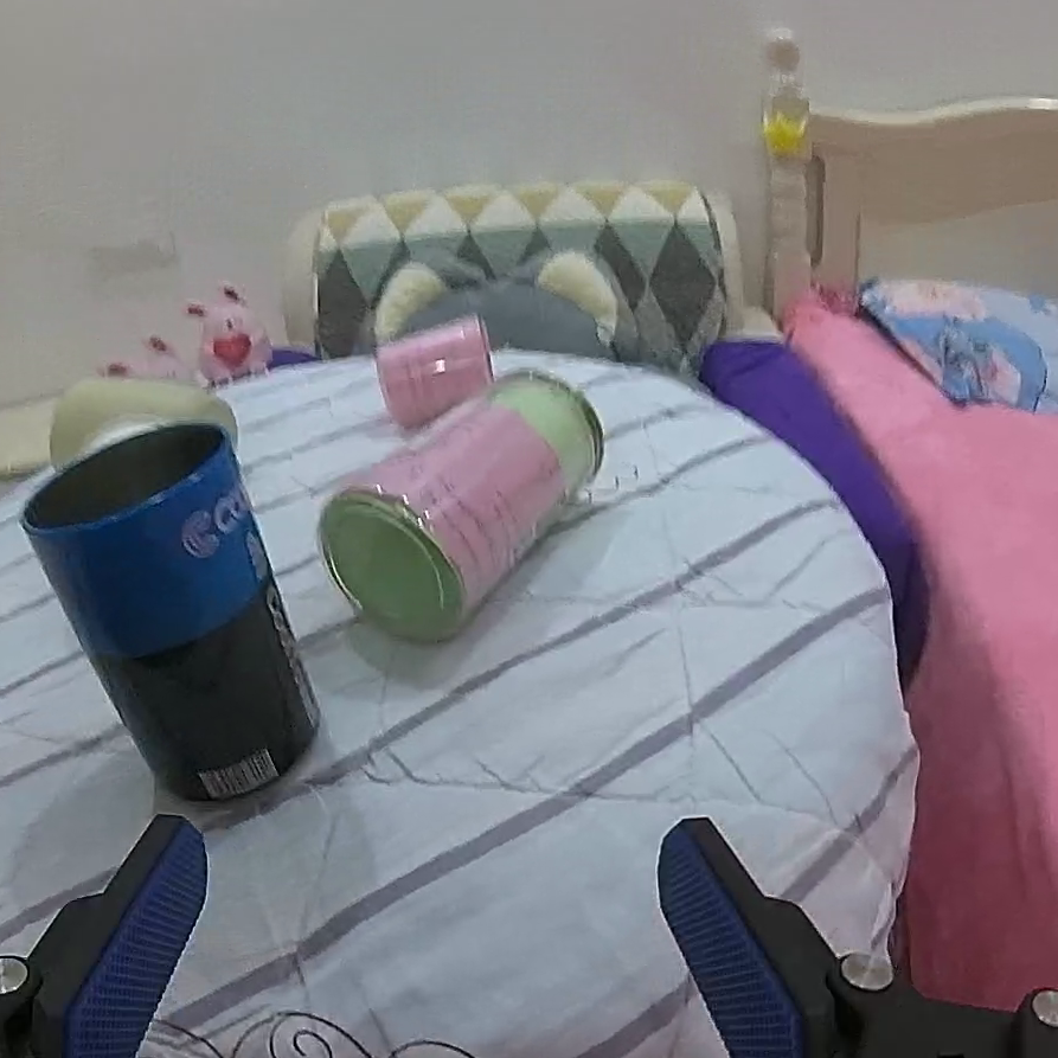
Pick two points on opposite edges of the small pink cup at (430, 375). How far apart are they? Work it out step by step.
True size ≈ 6.8 cm
Edge pixels: (381, 392), (489, 356)
Size in pixels = √((489 − 381)² + (392 − 356)²) = 114 px
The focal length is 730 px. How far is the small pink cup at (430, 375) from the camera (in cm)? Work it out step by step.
Distance from the camera = focal length × true size ÷ size in pixels = 730 × 6.8 ÷ 114 = 43.5 cm
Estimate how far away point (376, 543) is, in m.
0.26
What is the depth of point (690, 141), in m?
0.96
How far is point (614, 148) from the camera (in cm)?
100.6
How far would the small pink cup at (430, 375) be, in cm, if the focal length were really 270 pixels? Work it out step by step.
Distance from the camera = focal length × true size ÷ size in pixels = 270 × 6.8 ÷ 114 = 16.1 cm
